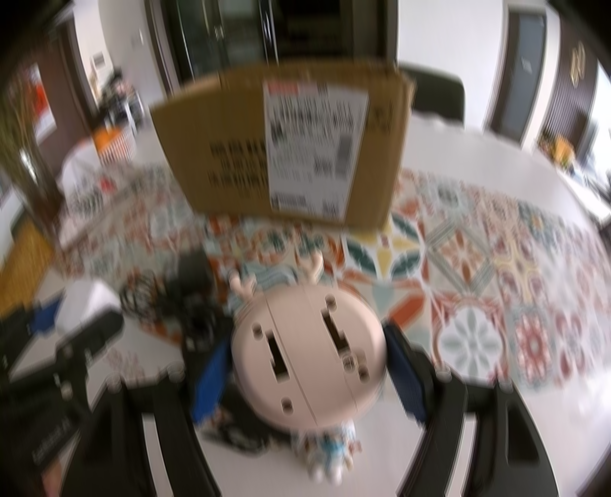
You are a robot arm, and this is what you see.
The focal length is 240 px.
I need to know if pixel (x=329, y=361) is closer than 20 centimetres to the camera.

Yes.

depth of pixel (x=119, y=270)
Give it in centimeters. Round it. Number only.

24

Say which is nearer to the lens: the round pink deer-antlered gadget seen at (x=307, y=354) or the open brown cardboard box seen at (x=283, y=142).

round pink deer-antlered gadget

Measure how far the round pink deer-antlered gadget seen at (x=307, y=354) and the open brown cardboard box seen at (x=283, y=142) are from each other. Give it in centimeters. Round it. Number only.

16

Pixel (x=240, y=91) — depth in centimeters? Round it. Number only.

14

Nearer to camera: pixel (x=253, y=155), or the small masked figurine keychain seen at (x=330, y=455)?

small masked figurine keychain seen at (x=330, y=455)

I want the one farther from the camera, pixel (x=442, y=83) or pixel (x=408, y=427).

pixel (x=442, y=83)

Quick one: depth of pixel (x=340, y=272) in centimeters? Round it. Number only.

22

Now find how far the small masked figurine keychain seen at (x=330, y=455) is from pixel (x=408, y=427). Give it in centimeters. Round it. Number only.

6

